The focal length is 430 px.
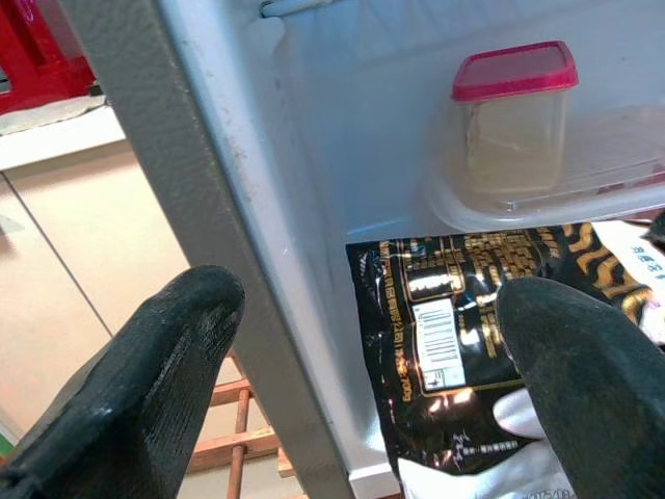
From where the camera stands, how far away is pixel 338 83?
0.305 m

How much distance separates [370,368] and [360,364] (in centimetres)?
1.7

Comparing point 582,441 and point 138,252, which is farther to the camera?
point 138,252

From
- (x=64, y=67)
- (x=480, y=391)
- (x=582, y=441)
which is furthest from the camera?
(x=64, y=67)

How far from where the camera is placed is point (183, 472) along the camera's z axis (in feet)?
0.238

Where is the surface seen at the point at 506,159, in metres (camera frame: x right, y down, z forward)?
(0.103, -0.054, 0.250)

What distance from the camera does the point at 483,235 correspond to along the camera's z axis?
0.200 meters

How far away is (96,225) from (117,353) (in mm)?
623

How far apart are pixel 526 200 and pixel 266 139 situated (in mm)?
186

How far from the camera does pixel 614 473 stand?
6.3 centimetres

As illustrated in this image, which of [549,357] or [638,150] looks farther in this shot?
[638,150]

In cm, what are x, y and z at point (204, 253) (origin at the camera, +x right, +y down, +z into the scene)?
(-4.1, 0.1, 13.3)

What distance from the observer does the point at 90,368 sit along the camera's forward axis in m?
0.062

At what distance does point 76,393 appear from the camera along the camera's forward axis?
0.058 metres

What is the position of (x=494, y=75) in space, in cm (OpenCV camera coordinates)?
(9.3, -10.2, 24.3)

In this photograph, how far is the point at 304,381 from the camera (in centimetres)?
16.8

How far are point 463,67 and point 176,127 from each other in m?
0.228

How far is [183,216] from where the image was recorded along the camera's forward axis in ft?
0.411

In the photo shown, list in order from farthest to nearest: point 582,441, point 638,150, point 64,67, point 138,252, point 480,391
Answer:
point 64,67 → point 138,252 → point 638,150 → point 480,391 → point 582,441

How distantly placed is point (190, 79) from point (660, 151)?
0.308 meters

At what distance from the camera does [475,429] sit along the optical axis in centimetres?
17.3

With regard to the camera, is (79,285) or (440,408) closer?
(440,408)

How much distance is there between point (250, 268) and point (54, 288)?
66.1 centimetres
